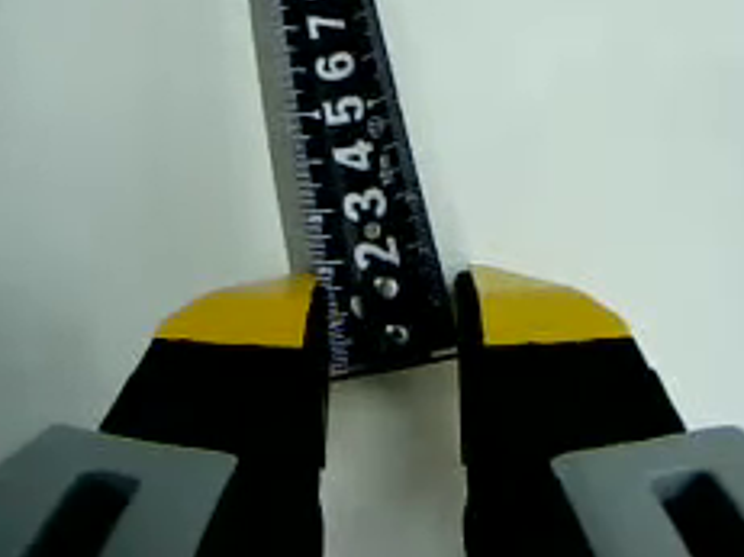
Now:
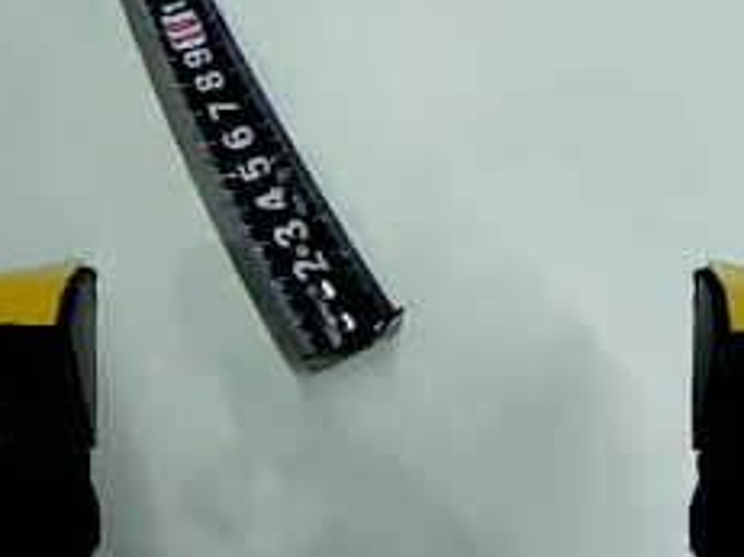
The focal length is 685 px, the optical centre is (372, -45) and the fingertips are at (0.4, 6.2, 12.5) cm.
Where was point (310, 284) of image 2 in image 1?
[370, 276]
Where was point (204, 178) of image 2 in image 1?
[275, 99]
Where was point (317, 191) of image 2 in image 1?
[409, 156]
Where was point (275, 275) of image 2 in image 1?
[329, 255]
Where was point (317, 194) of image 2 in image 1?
[408, 161]
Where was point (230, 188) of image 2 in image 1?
[306, 129]
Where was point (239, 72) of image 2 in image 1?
out of view
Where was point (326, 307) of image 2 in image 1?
[381, 309]
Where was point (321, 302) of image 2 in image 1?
[376, 301]
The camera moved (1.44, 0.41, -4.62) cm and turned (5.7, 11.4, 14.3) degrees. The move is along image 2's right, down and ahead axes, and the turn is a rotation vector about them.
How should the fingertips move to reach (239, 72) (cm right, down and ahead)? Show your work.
Same point in image 1: out of view, so can't triangulate
Depth: about 18.5 cm
Right of the camera = (x - centre x) * depth / focal length = (239 - 372) * 18.5 / 685 = -3.6 cm
Down from the camera = (y - centre y) * depth / focal length = (72 - (-45)) * 18.5 / 685 = 3.2 cm
From the fingertips = (right, down, depth) - fingertips = (-3.6, 3.2, 18.5) - (0.4, 6.2, 12.5) = (-4.0, -3.0, 6.0) cm
If I closed now, would that point be between the fingertips? no
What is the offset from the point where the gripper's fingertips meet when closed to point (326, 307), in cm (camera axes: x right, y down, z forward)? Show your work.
Same point in image 1: (381, 309)
Lens distortion: too large to triangulate
Depth: about 14.0 cm
Right of the camera: about -1.0 cm
Down from the camera: about 8.0 cm
From the fingertips = (right, down, depth) - fingertips = (-1.0, 8.0, 14.0) - (0.4, 6.2, 12.5) = (-1.4, 1.8, 1.5) cm
If I closed now, would that point be between the fingertips? maybe
